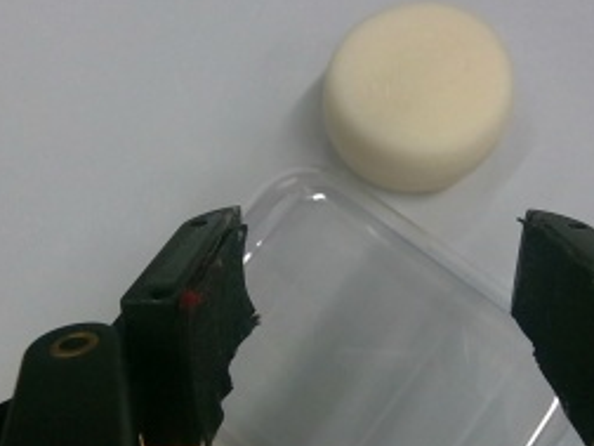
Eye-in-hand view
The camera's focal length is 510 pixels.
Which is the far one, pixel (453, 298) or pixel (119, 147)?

Pixel (119, 147)

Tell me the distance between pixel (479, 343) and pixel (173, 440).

12.9 centimetres

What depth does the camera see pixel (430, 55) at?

17.2 centimetres

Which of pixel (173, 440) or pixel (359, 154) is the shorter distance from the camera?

Pixel (173, 440)

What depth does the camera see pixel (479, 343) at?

17.5 centimetres

